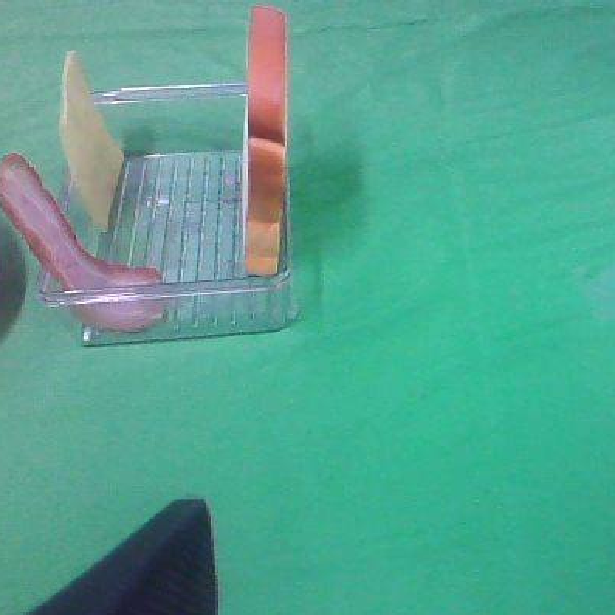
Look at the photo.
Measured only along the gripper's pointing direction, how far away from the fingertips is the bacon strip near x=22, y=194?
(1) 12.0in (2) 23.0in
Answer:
1
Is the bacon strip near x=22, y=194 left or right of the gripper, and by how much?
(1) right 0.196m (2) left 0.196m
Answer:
2
